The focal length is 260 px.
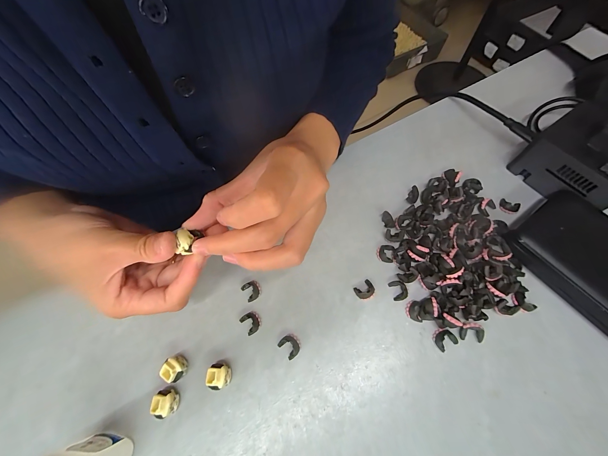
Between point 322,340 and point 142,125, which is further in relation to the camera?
point 322,340

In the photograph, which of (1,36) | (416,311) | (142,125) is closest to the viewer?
(1,36)

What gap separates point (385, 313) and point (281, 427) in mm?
110

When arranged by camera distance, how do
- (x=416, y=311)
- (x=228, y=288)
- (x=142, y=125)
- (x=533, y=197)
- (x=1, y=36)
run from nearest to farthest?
1. (x=1, y=36)
2. (x=142, y=125)
3. (x=416, y=311)
4. (x=228, y=288)
5. (x=533, y=197)

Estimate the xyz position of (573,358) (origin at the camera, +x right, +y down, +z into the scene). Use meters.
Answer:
(0.193, 0.093, 0.186)

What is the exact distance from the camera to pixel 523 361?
18.7 centimetres

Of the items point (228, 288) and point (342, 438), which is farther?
point (228, 288)

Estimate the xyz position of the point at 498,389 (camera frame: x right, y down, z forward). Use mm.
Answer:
(136, 113, 182)

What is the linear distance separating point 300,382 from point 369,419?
0.172ft

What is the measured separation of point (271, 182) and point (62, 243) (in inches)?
5.74

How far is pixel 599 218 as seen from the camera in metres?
0.210

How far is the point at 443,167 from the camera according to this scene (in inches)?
10.35

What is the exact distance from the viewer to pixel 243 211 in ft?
0.429

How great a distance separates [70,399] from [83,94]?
21.0cm

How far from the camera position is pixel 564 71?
31.6cm

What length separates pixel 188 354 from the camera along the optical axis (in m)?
0.199

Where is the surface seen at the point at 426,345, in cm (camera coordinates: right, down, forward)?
(9.2, 8.8, 19.6)

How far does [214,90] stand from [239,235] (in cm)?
9.8

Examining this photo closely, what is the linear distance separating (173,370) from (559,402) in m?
0.265

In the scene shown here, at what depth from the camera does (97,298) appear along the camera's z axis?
0.569ft

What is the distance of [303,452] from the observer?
172 millimetres

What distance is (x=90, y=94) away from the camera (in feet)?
0.467

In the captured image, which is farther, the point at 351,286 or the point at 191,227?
the point at 351,286
